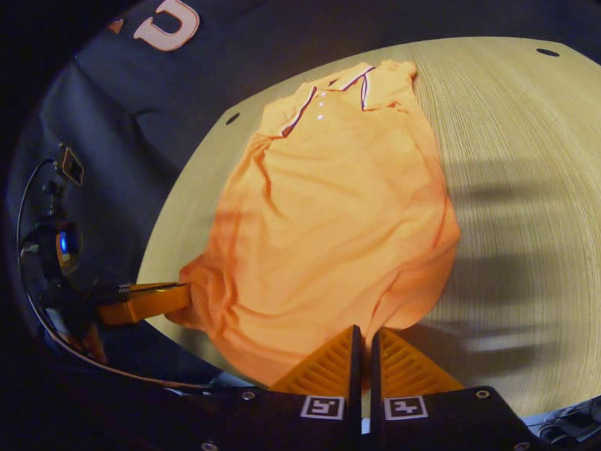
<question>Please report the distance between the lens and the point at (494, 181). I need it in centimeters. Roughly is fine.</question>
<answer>About 15 cm</answer>
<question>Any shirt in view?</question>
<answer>Yep</answer>
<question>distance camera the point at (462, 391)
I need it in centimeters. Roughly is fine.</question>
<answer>About 5 cm</answer>
